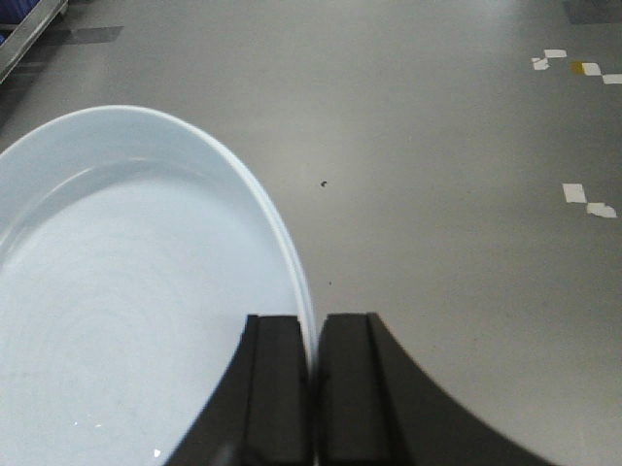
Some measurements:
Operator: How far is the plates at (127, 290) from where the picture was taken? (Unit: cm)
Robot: 16 cm.
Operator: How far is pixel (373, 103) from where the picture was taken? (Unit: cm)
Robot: 168 cm.
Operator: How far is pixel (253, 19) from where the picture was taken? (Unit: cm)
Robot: 218 cm.
